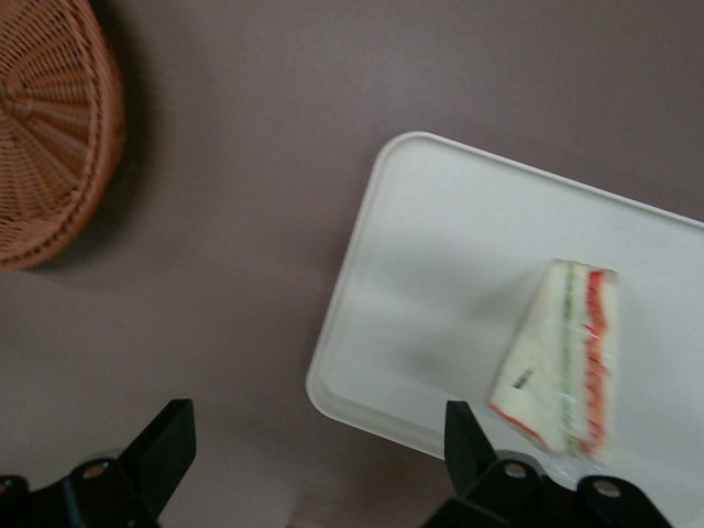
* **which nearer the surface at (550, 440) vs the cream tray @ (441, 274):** The surface at (550, 440)
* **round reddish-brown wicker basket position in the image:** (43, 133)
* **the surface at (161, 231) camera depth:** 15.4 inches
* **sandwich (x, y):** (561, 356)
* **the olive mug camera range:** Not in this picture
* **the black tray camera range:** Not in this picture
